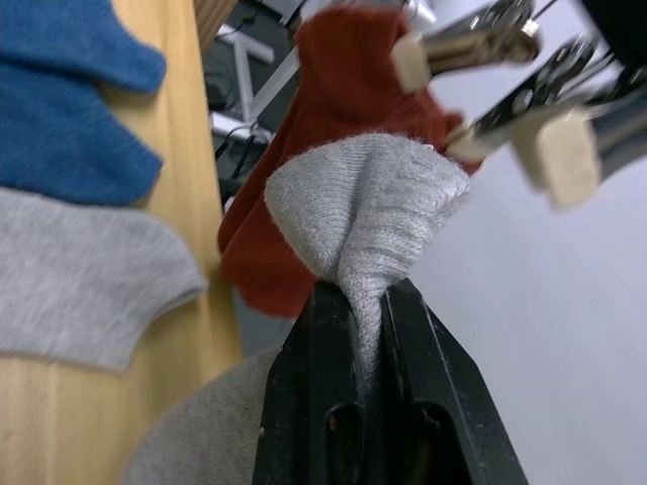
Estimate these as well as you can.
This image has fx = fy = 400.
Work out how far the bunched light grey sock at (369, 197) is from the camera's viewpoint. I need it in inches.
3.6 in.
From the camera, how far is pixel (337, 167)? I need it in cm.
10.1 cm.
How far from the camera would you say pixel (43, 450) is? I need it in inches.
6.8 in.
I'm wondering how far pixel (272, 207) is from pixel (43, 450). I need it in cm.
16.6 cm.
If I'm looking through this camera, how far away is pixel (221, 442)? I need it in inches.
3.5 in.
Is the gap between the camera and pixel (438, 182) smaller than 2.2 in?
No.
